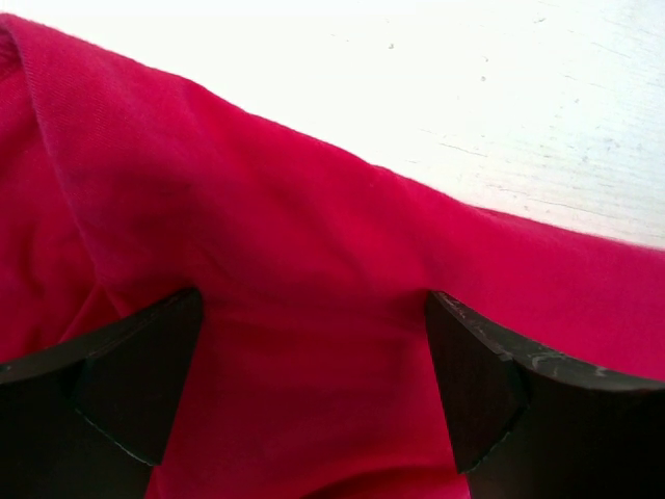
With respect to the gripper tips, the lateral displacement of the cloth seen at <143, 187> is five centimetres to the left.
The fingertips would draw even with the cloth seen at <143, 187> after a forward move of one centimetre.
